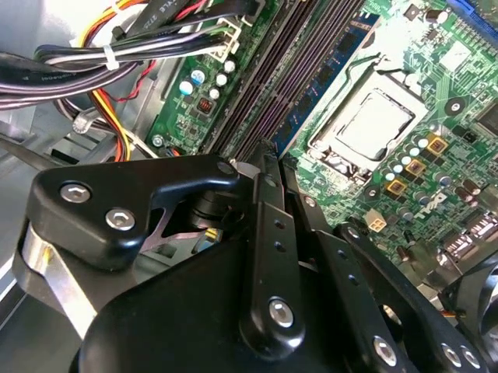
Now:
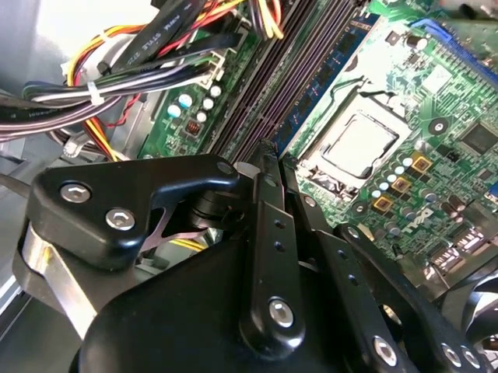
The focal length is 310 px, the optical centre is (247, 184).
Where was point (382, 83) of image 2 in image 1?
[399, 60]
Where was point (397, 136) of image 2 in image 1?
[413, 116]
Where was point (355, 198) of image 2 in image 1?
[368, 181]
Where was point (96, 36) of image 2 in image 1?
[108, 9]
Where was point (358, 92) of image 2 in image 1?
[374, 70]
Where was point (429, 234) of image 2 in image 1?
[441, 220]
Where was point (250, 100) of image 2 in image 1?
[264, 77]
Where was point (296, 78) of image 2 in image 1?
[312, 53]
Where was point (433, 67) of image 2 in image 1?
[451, 43]
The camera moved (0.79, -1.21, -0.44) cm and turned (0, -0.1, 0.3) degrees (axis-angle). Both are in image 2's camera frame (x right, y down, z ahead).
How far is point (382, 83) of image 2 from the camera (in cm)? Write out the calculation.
Same point in image 1: (399, 60)
Lens distortion: small
With the camera's turn undone = (399, 60) rotated by (0, 0.1, -0.3) degrees = (399, 59)
Parallax in y = 59 - 83 = -24 px
Pixels from centre = 59 - 184 = -125 px
Depth = (focal length · move down - pixels from centre · move ahead) / parallax = (310 · (-1.21) - (-125) · (-0.44)) / (-24) = (-375.1 - 55) / (-24) = -430.1 / (-24) = 17.9 cm
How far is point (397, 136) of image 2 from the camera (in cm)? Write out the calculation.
Same point in image 1: (413, 116)
Lens distortion: small
With the camera's turn undone = (413, 116) rotated by (0, 0.1, -0.3) degrees = (413, 115)
Parallax in y = 115 - 136 = -21 px
Pixels from centre = 115 - 184 = -69 px
Depth = (focal length · move down - pixels from centre · move ahead) / parallax = (310 · (-1.21) - (-69) · (-0.44)) / (-21) = (-375.1 - 30.36) / (-21) = -405.46 / (-21) = 19.3 cm
